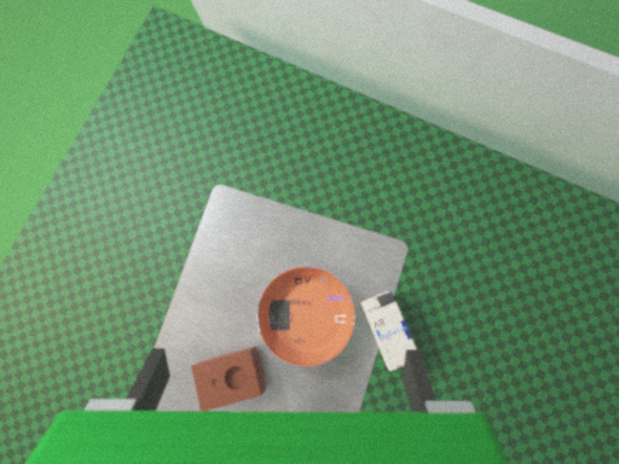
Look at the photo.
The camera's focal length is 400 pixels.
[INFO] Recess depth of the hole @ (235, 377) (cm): 0.9 centimeters
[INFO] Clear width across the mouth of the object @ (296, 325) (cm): 12.2 centimeters
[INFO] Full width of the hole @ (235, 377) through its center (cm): 2.8 centimeters
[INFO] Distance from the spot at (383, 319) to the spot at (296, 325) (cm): 11.5 centimeters
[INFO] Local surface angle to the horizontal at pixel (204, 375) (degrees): 0°
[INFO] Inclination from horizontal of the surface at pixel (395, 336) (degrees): 0°
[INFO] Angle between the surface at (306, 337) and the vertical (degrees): 90°
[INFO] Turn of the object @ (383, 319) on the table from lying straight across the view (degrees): 68°
